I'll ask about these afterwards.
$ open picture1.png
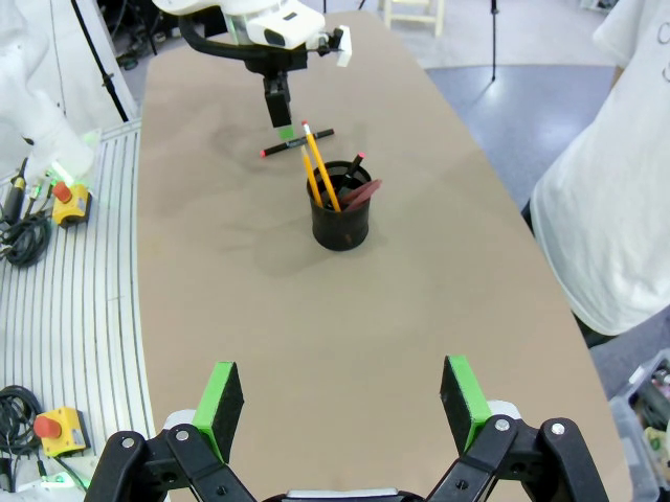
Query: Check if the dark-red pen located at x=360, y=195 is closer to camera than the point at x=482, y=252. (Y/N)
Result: Y.
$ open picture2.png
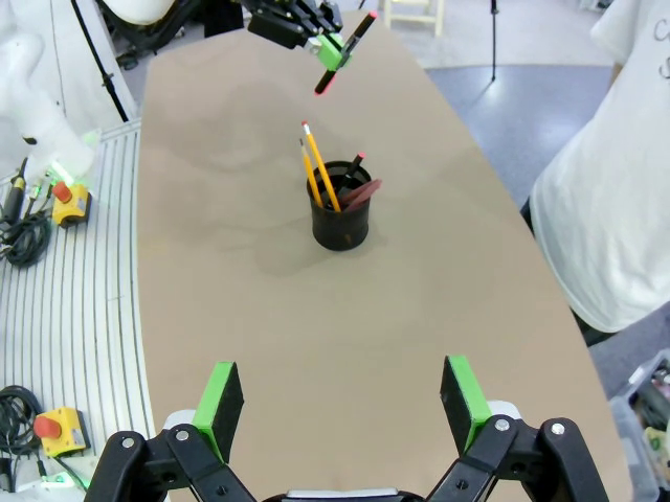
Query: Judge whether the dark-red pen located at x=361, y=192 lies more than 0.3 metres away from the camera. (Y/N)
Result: Y.
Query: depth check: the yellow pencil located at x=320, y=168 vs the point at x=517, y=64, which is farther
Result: point at x=517, y=64
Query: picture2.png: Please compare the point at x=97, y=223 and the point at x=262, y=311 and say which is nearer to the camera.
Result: point at x=262, y=311
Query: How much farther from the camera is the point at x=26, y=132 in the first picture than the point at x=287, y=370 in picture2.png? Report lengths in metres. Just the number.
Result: 0.15
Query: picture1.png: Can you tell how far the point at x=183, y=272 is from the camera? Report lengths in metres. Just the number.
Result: 0.53
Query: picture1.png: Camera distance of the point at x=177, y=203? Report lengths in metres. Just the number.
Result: 0.58
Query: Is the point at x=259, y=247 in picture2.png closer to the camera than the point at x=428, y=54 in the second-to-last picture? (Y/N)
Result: Y.
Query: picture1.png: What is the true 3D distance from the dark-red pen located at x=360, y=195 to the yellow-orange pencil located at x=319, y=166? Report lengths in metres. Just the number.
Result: 0.06
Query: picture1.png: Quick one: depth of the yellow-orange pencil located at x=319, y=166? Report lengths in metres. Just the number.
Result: 0.46
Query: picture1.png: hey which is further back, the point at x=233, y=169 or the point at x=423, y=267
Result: point at x=233, y=169
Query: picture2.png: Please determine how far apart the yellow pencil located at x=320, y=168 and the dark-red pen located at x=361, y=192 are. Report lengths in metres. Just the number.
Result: 0.06
